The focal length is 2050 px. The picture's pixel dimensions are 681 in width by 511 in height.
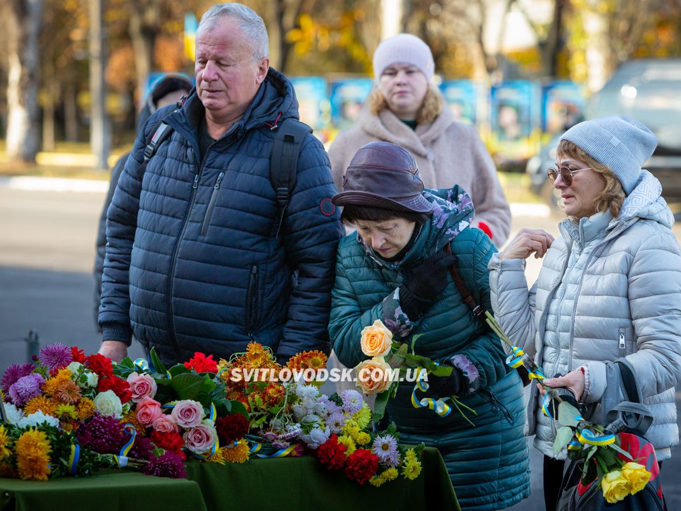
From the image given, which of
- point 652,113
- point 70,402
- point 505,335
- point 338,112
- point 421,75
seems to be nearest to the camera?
point 70,402

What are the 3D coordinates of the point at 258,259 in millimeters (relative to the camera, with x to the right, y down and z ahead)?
(-285, 12, 7139)

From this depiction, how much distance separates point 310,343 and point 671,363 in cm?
168

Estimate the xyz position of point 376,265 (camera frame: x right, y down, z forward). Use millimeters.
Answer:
(118, 33, 6758)

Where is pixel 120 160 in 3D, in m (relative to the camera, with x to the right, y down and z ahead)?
(-1.12, -0.48, 10.37)

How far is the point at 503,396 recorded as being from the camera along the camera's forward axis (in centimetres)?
704

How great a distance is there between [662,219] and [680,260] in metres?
0.14

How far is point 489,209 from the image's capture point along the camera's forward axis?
9964mm

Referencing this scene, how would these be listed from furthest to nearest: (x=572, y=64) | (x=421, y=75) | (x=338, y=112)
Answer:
(x=572, y=64) > (x=338, y=112) > (x=421, y=75)

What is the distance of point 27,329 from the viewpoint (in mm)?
17754

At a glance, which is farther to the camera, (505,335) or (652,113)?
(652,113)

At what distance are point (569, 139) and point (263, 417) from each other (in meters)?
1.28

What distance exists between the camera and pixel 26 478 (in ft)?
15.8

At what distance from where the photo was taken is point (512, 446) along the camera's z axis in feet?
23.2

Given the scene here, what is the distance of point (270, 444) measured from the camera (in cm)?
573

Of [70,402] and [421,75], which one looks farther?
[421,75]

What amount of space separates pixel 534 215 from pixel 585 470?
32351mm

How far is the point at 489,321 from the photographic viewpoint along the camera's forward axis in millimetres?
6350

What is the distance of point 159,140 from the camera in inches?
296

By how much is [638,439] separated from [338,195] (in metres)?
1.39

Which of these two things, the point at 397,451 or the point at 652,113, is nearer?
the point at 397,451

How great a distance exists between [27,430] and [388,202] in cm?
178

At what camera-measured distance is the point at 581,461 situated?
18.9 feet
